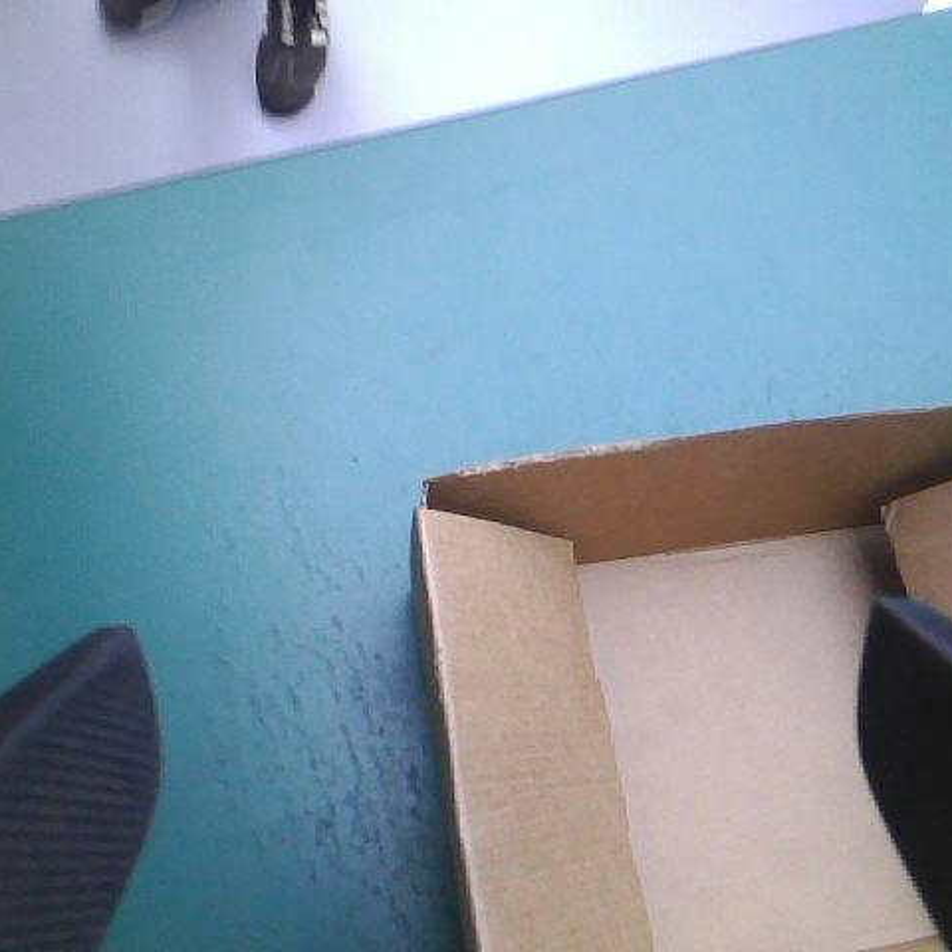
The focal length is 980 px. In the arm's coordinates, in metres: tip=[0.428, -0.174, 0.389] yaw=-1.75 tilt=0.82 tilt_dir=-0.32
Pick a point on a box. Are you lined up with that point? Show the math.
Box: pixel (643, 609)
Spot straight below the gripper: (401, 842)
Offset right in the picture ≈ 0.111 m
Offset up in the picture ≈ 0.096 m
Picture right, in the arm's axes = (cos(yaw), sin(yaw)) = (cos(-1.75), sin(-1.75)) = (-0.178, -0.984)
Picture up, in the arm's axes = (-sin(yaw), cos(yaw)) = (0.984, -0.178)
Move = offset right × picture right + offset up × picture up = 0.111 × (-0.178, -0.984) + 0.096 × (0.984, -0.178) = (0.075, -0.126) m
Target = tip + move = (0.428, -0.174) + (0.075, -0.126) = (0.503, -0.300) m
Distance to move = √(0.075² + (-0.126)²) = 0.147 m
Lined up (within 0.02 m)? 0.147 ≥ 0.02, so no
